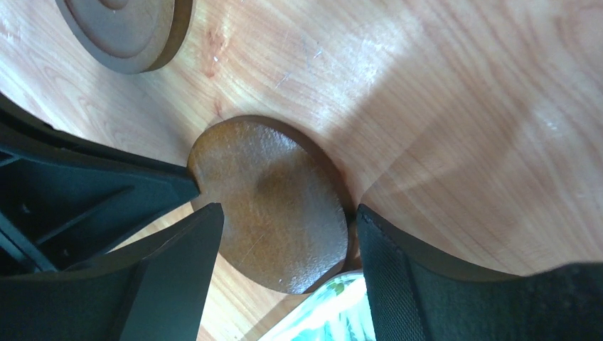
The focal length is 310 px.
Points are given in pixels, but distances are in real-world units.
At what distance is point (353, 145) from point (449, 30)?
0.058 m

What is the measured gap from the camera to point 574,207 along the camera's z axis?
10.6 centimetres

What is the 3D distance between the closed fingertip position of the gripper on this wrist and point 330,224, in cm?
2.3

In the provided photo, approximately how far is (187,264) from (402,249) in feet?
0.225

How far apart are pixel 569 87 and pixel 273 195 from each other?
0.125m

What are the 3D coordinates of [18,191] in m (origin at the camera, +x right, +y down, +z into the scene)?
(-0.131, 0.011, 0.141)

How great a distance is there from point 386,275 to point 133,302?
0.226 feet

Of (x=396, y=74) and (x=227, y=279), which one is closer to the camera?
(x=396, y=74)

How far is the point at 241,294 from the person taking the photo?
0.233 m

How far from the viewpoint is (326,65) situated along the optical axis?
5.14 inches

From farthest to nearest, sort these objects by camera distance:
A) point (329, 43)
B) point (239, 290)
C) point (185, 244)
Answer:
point (239, 290), point (329, 43), point (185, 244)

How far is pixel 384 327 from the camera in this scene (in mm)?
96

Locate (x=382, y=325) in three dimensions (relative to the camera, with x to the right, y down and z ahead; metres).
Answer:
(0.027, 0.050, 0.097)

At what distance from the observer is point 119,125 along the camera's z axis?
0.227 meters

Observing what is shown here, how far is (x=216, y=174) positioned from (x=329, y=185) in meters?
0.071

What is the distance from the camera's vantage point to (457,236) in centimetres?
13.1

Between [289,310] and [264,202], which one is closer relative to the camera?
[264,202]

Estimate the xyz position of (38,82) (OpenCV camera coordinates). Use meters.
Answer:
(-0.224, -0.075, 0.260)

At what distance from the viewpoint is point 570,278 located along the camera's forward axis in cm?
3.4

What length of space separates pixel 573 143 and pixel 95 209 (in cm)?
20.8

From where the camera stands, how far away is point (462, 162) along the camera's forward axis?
11.9 centimetres

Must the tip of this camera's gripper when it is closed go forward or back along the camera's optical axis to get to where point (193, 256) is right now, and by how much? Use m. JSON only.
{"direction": "back", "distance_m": 0.042}

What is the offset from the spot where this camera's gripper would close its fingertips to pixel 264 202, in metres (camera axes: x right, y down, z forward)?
(-0.012, -0.001, 0.017)

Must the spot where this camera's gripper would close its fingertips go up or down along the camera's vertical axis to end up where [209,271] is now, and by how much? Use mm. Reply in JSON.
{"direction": "down", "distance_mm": 23}

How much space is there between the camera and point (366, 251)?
12.1 cm

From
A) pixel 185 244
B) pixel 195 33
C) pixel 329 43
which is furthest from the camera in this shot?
pixel 195 33

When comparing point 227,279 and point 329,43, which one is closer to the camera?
point 329,43
